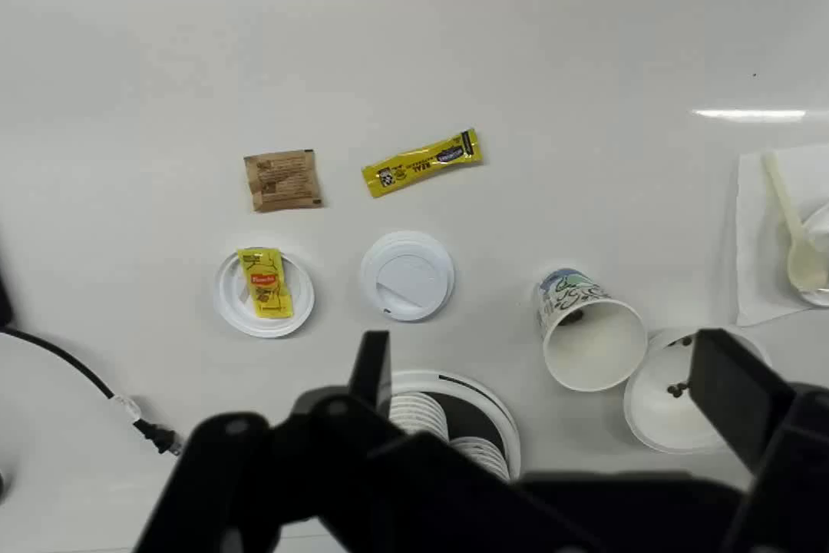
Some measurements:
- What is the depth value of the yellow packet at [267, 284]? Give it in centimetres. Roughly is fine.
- 54 cm.
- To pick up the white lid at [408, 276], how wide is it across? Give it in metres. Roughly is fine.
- 0.09 m.
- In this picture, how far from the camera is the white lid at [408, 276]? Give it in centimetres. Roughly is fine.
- 54 cm.
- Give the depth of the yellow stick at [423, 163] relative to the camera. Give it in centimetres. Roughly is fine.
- 51 cm.
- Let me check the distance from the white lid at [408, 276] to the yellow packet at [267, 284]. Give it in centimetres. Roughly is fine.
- 14 cm.
